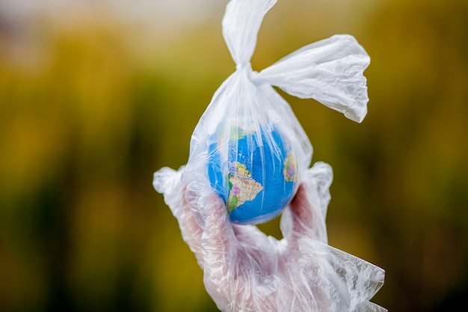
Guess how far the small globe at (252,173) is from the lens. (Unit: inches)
20 in.
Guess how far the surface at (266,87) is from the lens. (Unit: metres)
0.57 m.
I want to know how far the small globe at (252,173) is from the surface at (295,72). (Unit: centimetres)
10 cm.
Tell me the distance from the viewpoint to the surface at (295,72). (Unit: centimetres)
55 cm.
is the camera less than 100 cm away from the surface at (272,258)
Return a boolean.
True
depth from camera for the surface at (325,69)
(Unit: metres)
0.55 m.
